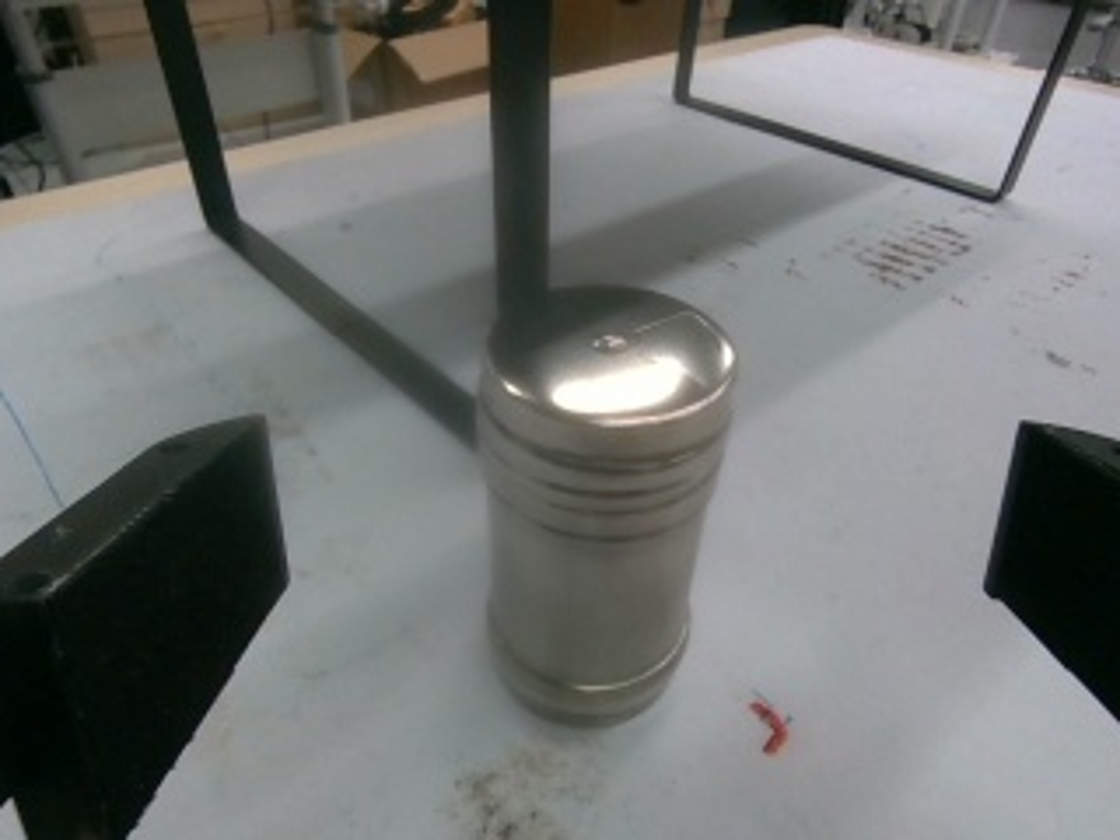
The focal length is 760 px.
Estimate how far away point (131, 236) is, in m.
0.321
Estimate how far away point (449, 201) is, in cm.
35.6
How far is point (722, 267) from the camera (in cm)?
31.0
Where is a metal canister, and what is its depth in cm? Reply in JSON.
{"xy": [610, 362], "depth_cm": 11.5}
